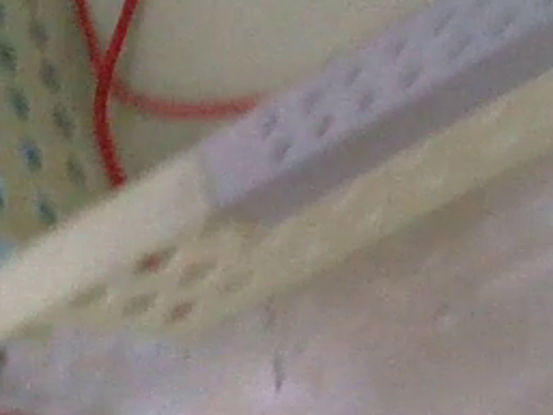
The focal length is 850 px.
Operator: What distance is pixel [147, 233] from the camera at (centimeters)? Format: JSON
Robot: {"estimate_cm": 11.6}
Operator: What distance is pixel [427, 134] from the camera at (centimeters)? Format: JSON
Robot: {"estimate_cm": 11.1}
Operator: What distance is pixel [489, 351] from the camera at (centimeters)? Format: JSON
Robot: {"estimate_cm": 17.2}
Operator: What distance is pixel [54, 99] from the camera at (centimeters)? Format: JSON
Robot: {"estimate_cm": 21.4}
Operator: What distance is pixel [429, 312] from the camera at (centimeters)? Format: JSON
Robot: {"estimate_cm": 18.0}
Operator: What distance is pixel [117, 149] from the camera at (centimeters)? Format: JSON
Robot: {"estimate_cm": 22.6}
